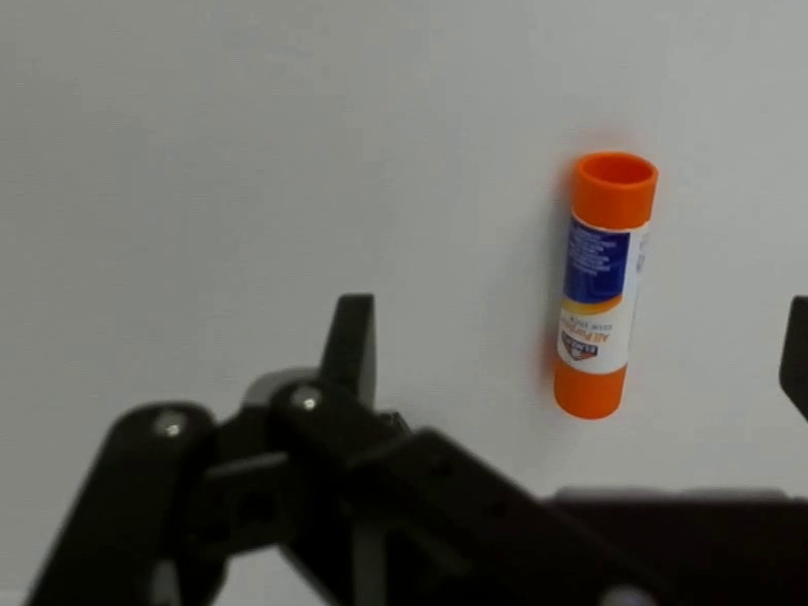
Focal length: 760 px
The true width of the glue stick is 0.025 meters.
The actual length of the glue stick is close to 0.102 meters.
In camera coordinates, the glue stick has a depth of 0.262 meters.
